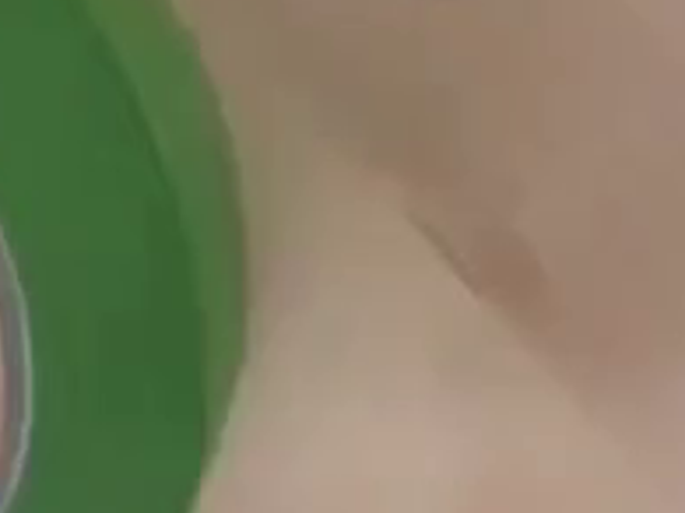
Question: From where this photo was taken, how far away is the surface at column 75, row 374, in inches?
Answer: 4.1

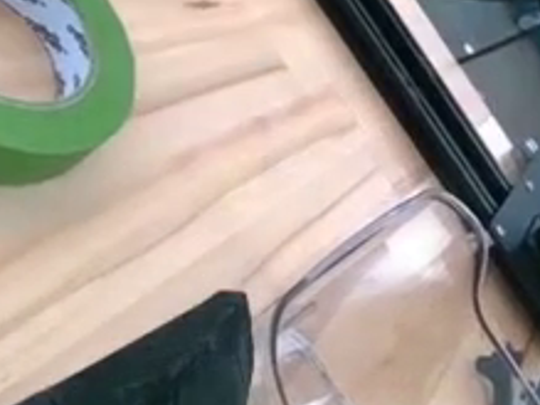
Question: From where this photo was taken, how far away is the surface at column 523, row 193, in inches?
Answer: 24.7

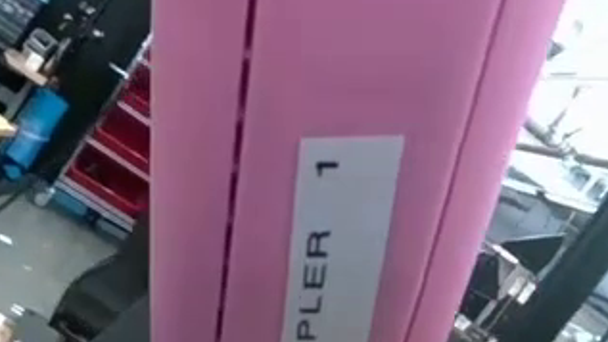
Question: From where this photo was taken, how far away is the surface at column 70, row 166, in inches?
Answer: 170.0

